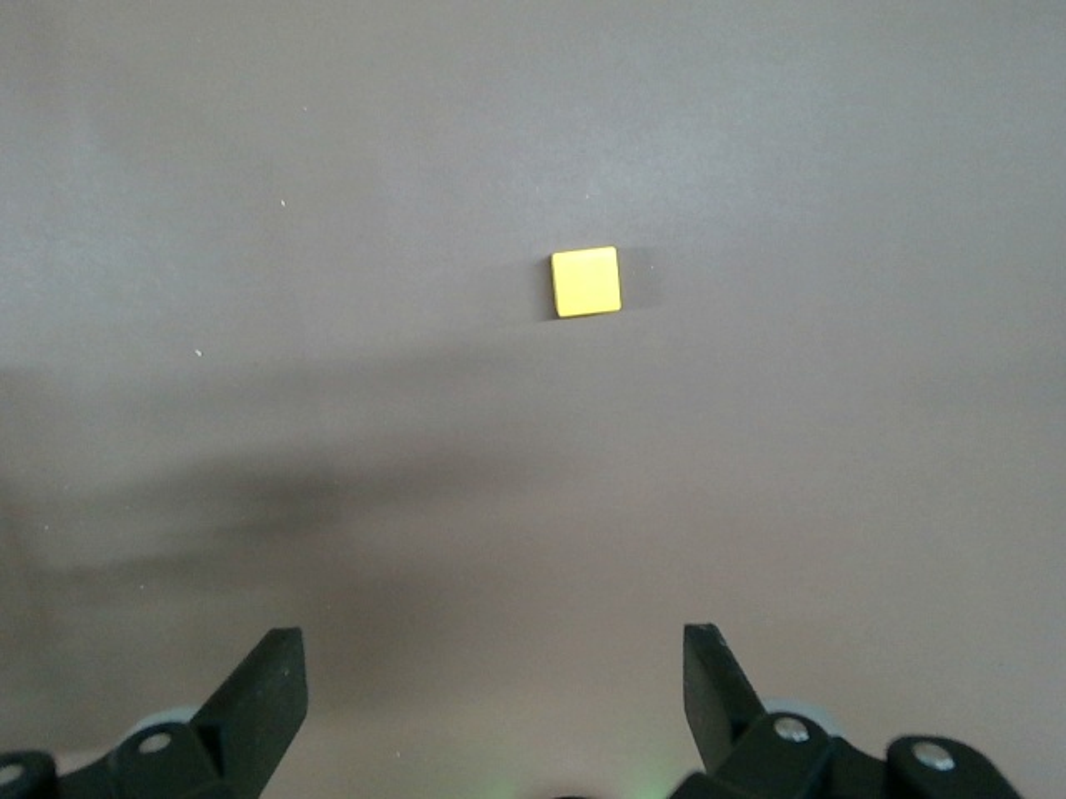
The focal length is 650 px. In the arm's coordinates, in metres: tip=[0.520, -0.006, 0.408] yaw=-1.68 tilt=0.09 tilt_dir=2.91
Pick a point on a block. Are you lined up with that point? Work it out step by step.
Block: pixel (583, 280)
Where the gripper would land: (525, 371)
Error right in the image ≈ 0.050 m
Error up in the image ≈ 0.080 m
Image right, in the arm's axes = (cos(yaw), sin(yaw)) = (cos(-1.68), sin(-1.68)) = (-0.109, -0.994)
Image up, in the arm's axes = (-sin(yaw), cos(yaw)) = (0.994, -0.109)
Move = error right × image right + error up × image up = 0.050 × (-0.109, -0.994) + 0.080 × (0.994, -0.109) = (0.074, -0.058) m
Target = tip + move = (0.520, -0.006) + (0.074, -0.058) = (0.594, -0.064) m
Length of the move = √(0.074² + (-0.058)²) = 0.094 m
Lined up (within 0.02 m)? 0.094 ≥ 0.02, so no
